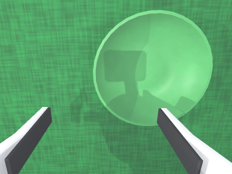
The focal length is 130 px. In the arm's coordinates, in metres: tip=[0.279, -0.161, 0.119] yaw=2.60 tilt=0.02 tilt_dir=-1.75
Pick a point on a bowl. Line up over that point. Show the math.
Bowl: pixel (152, 67)
Spot straight below the gripper: (105, 83)
Error right in the picture: about 0.064 m
Error up in the picture: about 0.020 m
Picture right, in the arm's axes = (cos(yaw), sin(yaw)) = (cos(2.60), sin(2.60)) = (-0.857, 0.516)
Picture up, in the arm's axes = (-sin(yaw), cos(yaw)) = (-0.516, -0.857)
Move = error right * picture right + error up * picture up = 0.064 * (-0.857, 0.516) + 0.020 * (-0.516, -0.857) = (-0.065, 0.016) m
Target = tip + move = (0.279, -0.161) + (-0.065, 0.016) = (0.214, -0.145) m
Length of the move = sqrt((-0.065)^2 + 0.016^2) = 0.067 m
Lined up before the move (within 0.02 m)? 0.067 >= 0.02, so no
